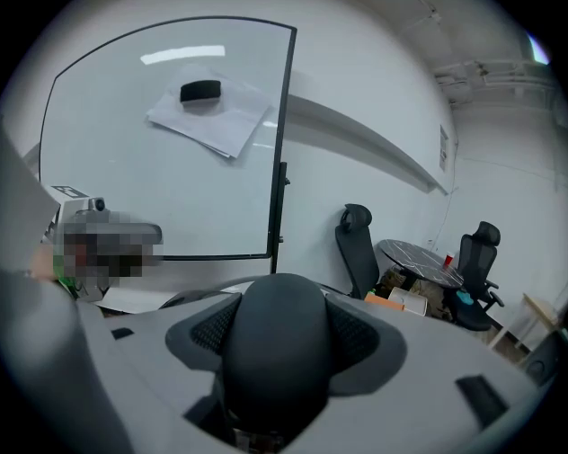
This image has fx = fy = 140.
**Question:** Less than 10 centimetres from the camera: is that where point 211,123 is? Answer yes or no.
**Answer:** No.

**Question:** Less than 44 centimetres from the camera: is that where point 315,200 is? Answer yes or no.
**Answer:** No.

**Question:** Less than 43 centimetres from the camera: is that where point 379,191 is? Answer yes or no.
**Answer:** No.

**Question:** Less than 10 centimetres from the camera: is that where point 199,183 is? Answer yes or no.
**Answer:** No.

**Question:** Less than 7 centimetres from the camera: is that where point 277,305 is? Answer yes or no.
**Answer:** No.

